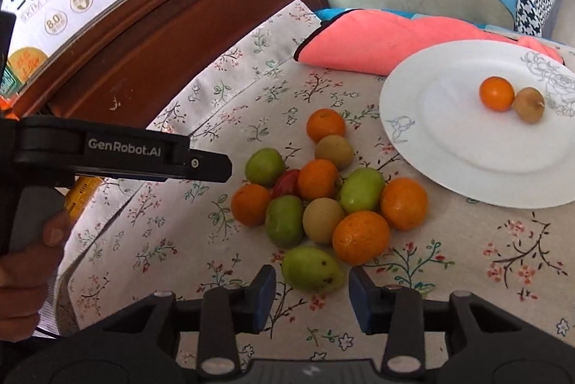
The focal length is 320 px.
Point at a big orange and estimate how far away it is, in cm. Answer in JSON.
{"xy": [360, 238], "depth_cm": 17.5}
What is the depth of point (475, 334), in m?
0.062
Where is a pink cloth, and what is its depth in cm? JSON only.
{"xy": [399, 40], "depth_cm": 29.3}
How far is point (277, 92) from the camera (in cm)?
34.2
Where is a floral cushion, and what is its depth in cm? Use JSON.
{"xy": [526, 252], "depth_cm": 15.7}
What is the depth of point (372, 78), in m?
0.306
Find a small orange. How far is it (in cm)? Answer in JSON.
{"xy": [496, 94], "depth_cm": 20.7}
